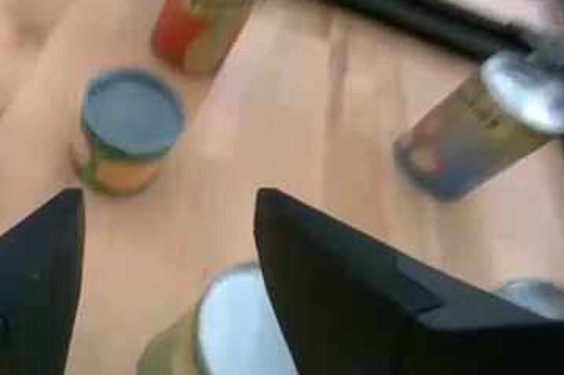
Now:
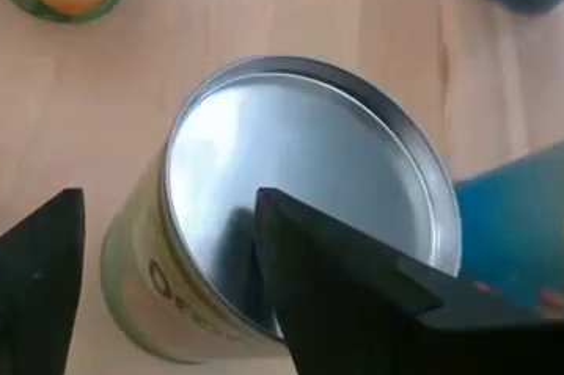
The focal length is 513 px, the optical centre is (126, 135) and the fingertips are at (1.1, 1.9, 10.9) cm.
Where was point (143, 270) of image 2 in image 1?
out of view
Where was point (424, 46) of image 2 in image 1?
[371, 220]
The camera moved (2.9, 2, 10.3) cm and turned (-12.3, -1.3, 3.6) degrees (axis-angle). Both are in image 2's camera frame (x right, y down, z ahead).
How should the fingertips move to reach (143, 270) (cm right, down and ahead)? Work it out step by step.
Same point in image 1: out of view, so can't triangulate
Depth by eye ~ 13.0 cm
Right of the camera = (x - centre x) * depth / focal length = (143 - 126) * 13.0 / 513 = 0.4 cm
Down from the camera = (y - centre y) * depth / focal length = (270 - 135) * 13.0 / 513 = 3.4 cm
From the fingertips = (right, down, depth) - fingertips = (0.4, 3.4, 13.0) - (1.1, 1.9, 10.9) = (-0.7, 1.5, 2.1) cm
Would closing now pinch that exact spot? no
